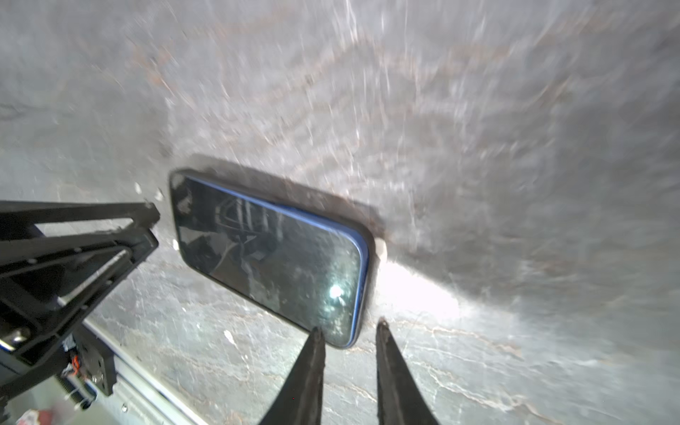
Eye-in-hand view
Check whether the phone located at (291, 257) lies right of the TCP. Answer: No.
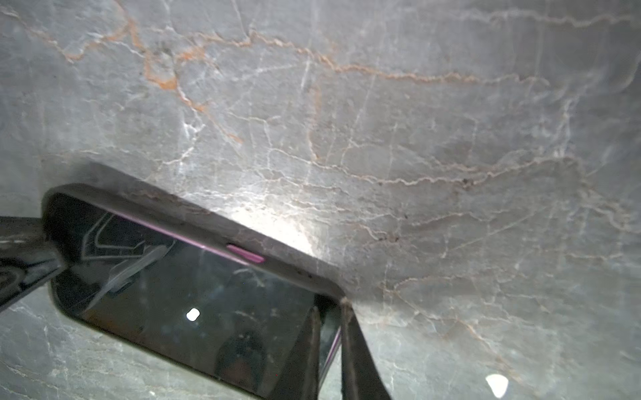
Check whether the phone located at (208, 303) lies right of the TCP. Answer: No.
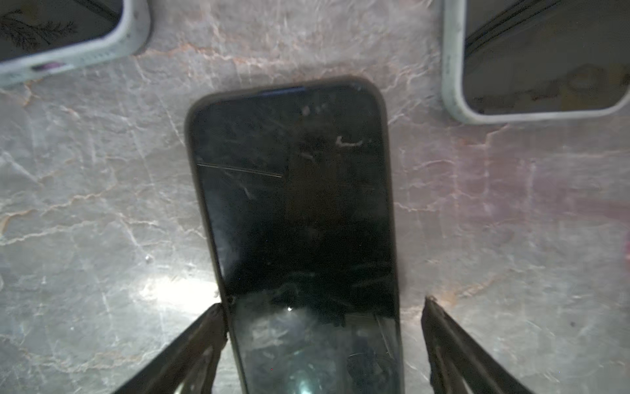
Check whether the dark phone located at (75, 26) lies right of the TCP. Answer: No.
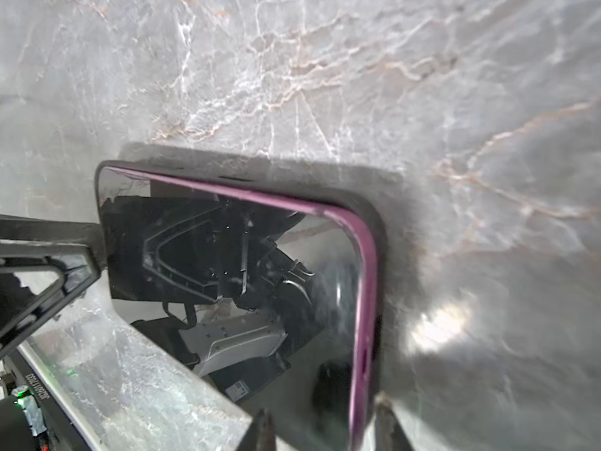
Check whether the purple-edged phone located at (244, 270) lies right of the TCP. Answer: No.
